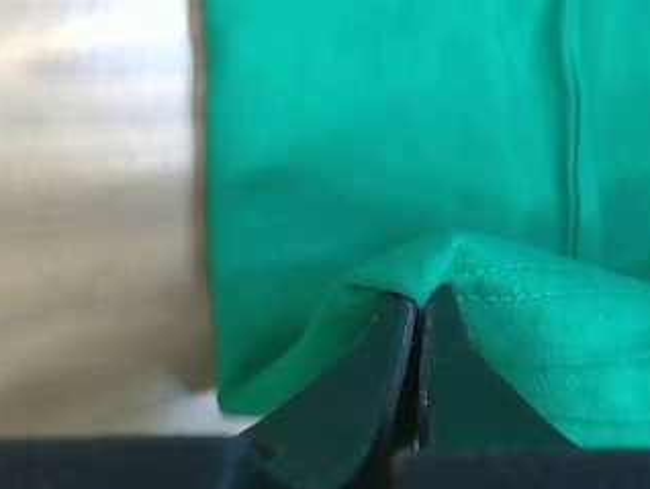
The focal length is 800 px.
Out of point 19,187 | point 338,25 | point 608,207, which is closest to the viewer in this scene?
point 19,187

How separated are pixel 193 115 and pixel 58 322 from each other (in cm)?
5.0

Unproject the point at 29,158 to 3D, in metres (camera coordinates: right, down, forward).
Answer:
(-0.056, -0.017, 0.165)

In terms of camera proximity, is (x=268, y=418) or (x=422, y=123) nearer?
(x=268, y=418)

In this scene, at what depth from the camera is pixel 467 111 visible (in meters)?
0.208

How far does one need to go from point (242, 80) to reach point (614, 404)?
12.2cm

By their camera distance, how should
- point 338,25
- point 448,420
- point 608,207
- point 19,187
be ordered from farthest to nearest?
1. point 608,207
2. point 338,25
3. point 19,187
4. point 448,420

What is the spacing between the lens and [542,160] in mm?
220

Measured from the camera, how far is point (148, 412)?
0.179 m

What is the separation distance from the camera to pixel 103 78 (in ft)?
0.555

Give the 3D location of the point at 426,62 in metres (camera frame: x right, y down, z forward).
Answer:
(0.026, -0.047, 0.203)

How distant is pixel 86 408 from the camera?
0.571 ft

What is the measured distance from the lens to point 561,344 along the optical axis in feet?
0.597

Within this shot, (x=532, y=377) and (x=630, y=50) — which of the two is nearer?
(x=532, y=377)

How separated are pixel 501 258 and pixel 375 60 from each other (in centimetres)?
5.8

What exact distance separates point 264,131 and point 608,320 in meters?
0.094

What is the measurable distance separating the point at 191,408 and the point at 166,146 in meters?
0.057

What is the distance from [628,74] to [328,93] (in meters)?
0.105

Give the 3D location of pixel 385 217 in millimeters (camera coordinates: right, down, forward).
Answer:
(15, -7, 200)

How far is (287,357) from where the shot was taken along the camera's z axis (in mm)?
180

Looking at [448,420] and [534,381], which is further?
[534,381]

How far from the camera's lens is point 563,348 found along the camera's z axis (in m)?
0.183

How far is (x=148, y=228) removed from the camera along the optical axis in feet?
0.577
